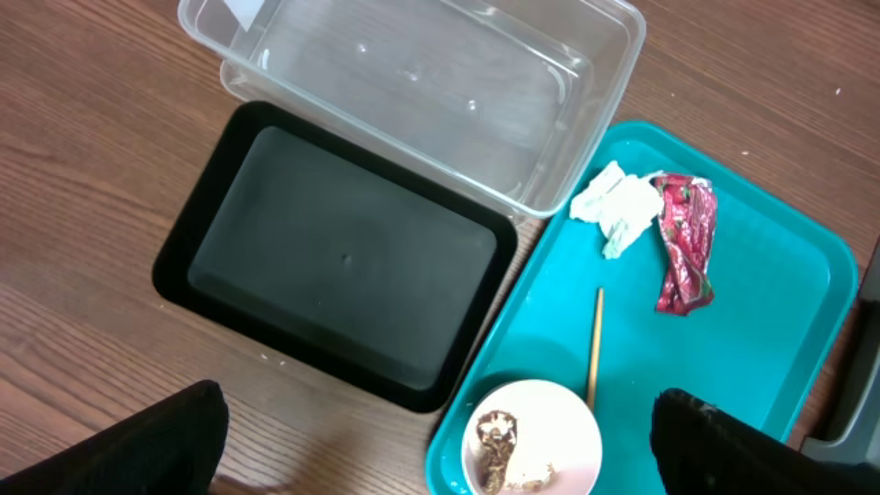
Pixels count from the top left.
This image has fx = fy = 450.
how much sideways and how much vertical for the gripper to target the small white bowl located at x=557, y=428

Translate 4.1 in right and 9.8 in down.

Estimate the straight-line distance from the gripper tips to the red wrapper.

Looks like 16.1 in.

Estimate the left/right move needed to align the gripper with the black tray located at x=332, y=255.

Best guess: 4.0 in left.

Is the gripper going to be short of the black tray even after moving 6 in in the direction it points?

yes

